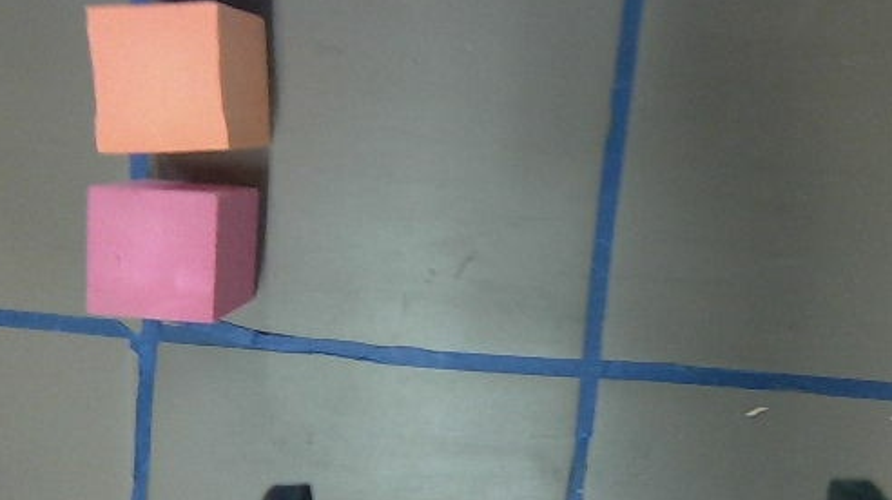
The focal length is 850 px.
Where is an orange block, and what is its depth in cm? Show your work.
Position in the image: (180, 69)
Endpoints: (95, 80), (267, 73)
Apparent size = √((267 − 95)² + (80 − 73)²) = 172 px
Physical size ≈ 7.5 cm
Depth = focal length × physical size ÷ apparent size = 850 × 7.5 ÷ 172 = 37.1 cm
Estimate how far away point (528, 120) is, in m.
0.416
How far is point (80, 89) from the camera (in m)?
0.422
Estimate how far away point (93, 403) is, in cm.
45.6
